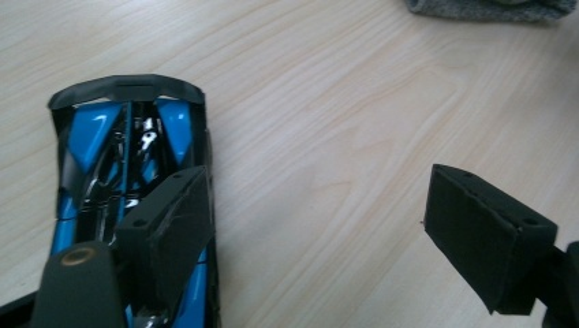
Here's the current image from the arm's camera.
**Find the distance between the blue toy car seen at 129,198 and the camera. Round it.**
The blue toy car seen at 129,198 has a depth from the camera of 12 centimeters.

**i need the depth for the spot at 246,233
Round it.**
The spot at 246,233 appears at a camera distance of 16 centimeters.

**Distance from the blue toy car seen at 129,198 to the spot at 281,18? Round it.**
The 3D distance between the spot at 281,18 and the blue toy car seen at 129,198 comes to 16 centimeters.

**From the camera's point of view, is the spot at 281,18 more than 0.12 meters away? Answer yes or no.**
Yes.

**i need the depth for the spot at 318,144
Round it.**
From the lens, the spot at 318,144 is about 18 centimeters away.

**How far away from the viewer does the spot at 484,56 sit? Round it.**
The camera is separated from the spot at 484,56 by 23 centimeters.

